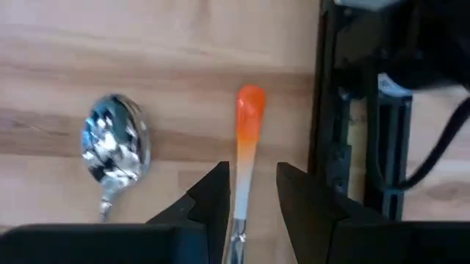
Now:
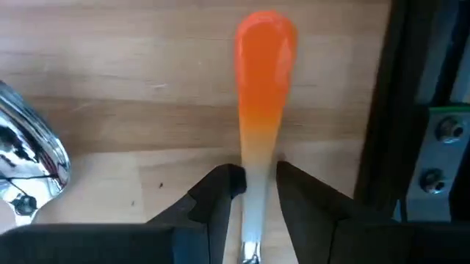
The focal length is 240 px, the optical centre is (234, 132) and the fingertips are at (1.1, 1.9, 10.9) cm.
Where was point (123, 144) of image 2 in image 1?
[173, 156]
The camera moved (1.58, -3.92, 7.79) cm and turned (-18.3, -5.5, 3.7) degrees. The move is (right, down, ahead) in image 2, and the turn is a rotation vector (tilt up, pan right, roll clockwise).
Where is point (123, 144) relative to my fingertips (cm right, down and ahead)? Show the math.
Same point in image 1: (173, 156)
Lens distortion: small
Without the rotation = (173, 156) rotated by (18.3, 5.5, -3.7) degrees = (196, 82)
Disparity in x = 196 - 123 = 73 px
Pixels from centre = 196 - 234 = -38 px
Depth = (focal length * move right - pixels from centre * move ahead) / disparity = (240 * 1.58 - (-38) * 7.79) / 73 = (379.2 - (-296.02)) / 73 = 675.22 / 73 = 9.2 cm
Right of the camera = (x - centre x) * depth / focal length = (123 - 234) * 9.2 / 240 = -4.3 cm
Down from the camera = (y - centre y) * depth / focal length = (144 - 132) * 9.2 / 240 = 0.5 cm
From the fingertips = (right, down, depth) - fingertips = (-4.3, 0.5, 9.2) - (1.1, 1.9, 10.9) = (-5.4, -1.4, -1.7) cm
Between the fingers? no
